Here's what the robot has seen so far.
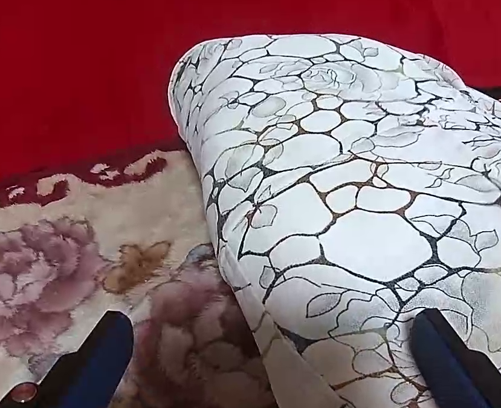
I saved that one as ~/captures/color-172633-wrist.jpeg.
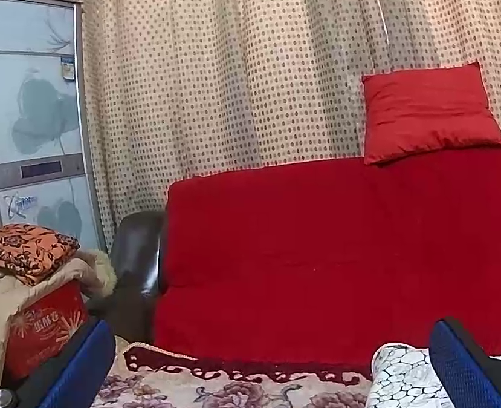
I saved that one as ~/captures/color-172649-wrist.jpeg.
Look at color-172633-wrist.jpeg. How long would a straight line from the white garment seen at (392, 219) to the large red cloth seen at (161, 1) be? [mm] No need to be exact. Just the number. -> 397
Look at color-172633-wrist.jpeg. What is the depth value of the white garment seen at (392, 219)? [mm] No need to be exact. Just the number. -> 137
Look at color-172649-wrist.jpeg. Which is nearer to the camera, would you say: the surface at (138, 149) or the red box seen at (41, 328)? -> red box seen at (41, 328)
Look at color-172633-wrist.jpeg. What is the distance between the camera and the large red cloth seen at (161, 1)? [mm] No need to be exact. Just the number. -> 396
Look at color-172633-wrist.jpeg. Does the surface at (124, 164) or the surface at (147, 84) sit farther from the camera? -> surface at (147, 84)
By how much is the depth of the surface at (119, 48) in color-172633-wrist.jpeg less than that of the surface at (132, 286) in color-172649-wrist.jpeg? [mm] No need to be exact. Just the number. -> 766
